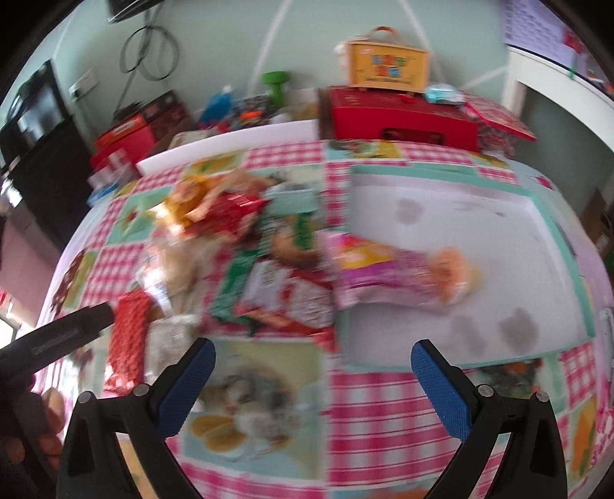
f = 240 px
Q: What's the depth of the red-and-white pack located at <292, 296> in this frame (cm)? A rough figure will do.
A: About 17 centimetres.
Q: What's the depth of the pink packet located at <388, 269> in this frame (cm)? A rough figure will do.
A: About 15 centimetres.
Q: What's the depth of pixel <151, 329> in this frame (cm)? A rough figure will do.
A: About 18 centimetres.
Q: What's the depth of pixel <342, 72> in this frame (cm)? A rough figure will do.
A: About 48 centimetres.
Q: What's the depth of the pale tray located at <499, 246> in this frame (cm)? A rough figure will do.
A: About 21 centimetres.
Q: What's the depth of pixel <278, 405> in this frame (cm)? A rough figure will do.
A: About 16 centimetres.
